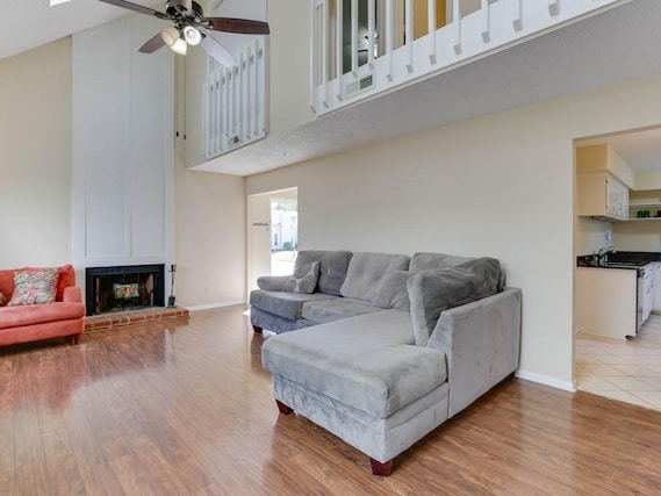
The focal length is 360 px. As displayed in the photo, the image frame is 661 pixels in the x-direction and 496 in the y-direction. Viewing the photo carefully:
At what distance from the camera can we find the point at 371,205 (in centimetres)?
445

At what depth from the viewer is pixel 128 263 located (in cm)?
534

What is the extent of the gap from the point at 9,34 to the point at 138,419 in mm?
4372

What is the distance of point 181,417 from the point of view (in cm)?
239

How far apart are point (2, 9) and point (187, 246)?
3511 mm

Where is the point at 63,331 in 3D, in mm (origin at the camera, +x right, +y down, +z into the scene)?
(-2964, 928, 3903)

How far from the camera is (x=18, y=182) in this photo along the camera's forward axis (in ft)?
14.8

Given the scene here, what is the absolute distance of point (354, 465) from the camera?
190 cm

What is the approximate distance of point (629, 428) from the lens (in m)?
2.27

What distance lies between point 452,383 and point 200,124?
5092 mm

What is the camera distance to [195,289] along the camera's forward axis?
19.8 feet

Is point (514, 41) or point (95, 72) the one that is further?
point (95, 72)

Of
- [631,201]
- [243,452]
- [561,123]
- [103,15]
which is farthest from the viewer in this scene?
[631,201]

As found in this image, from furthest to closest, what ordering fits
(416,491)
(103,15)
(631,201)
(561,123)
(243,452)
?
1. (631,201)
2. (103,15)
3. (561,123)
4. (243,452)
5. (416,491)

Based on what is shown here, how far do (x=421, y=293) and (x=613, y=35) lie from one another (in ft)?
5.88

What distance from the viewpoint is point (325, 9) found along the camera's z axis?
10.7 feet

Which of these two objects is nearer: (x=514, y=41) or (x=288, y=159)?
(x=514, y=41)

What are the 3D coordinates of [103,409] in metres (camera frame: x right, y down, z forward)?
(-1.60, 1.14, 2.49)

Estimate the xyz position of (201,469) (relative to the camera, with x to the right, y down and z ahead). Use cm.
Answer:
(-68, 116, 185)

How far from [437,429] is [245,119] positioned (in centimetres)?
379

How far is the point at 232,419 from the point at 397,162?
3118 millimetres

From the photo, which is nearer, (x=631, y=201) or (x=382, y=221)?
(x=382, y=221)

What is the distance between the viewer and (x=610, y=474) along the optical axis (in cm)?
183
